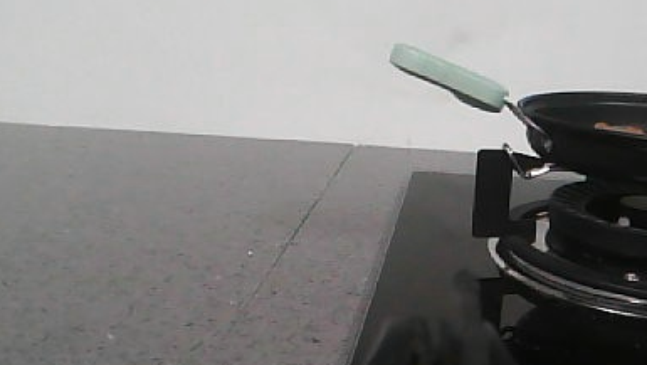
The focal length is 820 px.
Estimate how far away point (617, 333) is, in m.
0.386
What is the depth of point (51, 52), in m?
0.736
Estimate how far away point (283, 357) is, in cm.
35.6
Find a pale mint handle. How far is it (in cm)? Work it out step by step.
Pixel: (469, 86)
Endpoints: (392, 53), (505, 103)
Apparent size = √((505 − 392)² + (103 − 53)²) = 124 px
Actual size ≈ 6.3 cm
Distance from the camera = focal length × actual size / apparent size = 820 × 6.3 / 124 = 41.7 cm
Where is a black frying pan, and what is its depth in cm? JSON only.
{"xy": [604, 135], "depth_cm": 39.6}
